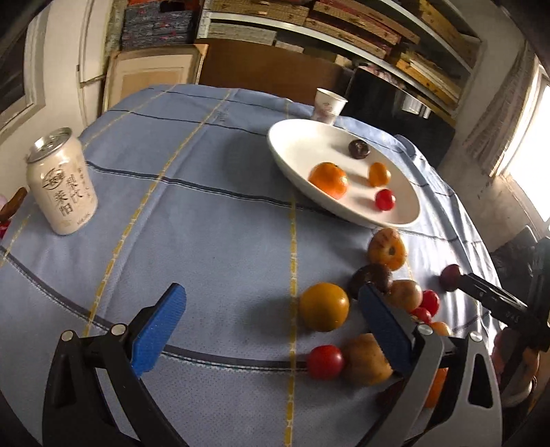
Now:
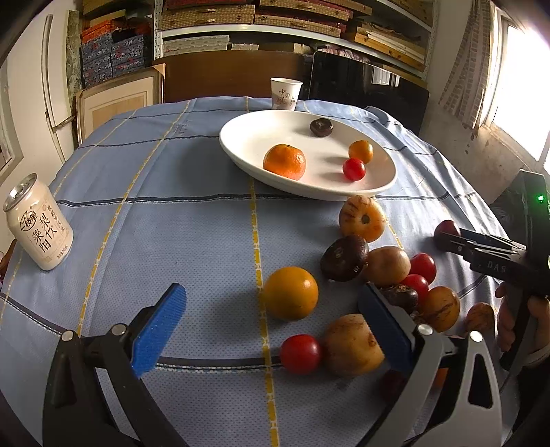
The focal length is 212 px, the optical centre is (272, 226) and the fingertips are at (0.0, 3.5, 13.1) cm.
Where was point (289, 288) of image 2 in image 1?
[329, 302]
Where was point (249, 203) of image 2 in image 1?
[289, 211]
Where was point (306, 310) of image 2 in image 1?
[337, 324]
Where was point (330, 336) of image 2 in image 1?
[354, 350]
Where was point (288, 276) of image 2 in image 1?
[329, 291]
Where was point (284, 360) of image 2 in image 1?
[310, 366]
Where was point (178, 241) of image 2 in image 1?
[215, 234]
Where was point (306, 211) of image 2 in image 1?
[339, 231]
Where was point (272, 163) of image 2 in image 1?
[319, 179]
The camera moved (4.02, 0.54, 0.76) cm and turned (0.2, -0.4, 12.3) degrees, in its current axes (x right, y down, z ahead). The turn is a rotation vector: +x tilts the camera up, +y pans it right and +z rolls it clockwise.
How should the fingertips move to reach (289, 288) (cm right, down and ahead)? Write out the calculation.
Match in image 1: (329, 302)
Lens distortion: too large to triangulate
Depth ≈ 13.0 cm
Right of the camera = (x − centre x) × depth ÷ focal length = (289 − 272) × 13.0 ÷ 212 = 1.0 cm
Down from the camera = (y − centre y) × depth ÷ focal length = (288 − 226) × 13.0 ÷ 212 = 3.8 cm
From the fingertips = (right, down, depth) − fingertips = (1.0, 3.8, 13.0) − (0.0, 3.5, 13.1) = (1.0, 0.3, -0.1) cm
If I closed now, would that point be between the fingertips? yes
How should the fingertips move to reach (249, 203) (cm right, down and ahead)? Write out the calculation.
Match in image 1: (289, 211)
Lens distortion: small
With the camera's turn undone = (289, 211) rotated by (-0.2, 0.4, -12.3) degrees = (287, 208)
Parallax in x = 287 − 249 = 38 px
Pixels from centre = 287 − 272 = 15 px
Depth = (focal length × move right − pixels from centre × move ahead) ÷ parallax = (212 × 4.02 − 15 × 0.76) ÷ 38 = (852.24 − 11.4) ÷ 38 = 840.84 ÷ 38 = 22.1 cm
Right of the camera = (x − centre x) × depth ÷ focal length = (249 − 272) × 22.1 ÷ 212 = -2.4 cm
Down from the camera = (y − centre y) × depth ÷ focal length = (203 − 226) × 22.1 ÷ 212 = -2.4 cm
From the fingertips = (right, down, depth) − fingertips = (-2.4, -2.4, 22.1) − (0.0, 3.5, 13.1) = (-2.4, -5.9, 9.0) cm
If I closed now, would that point be between the fingertips? no
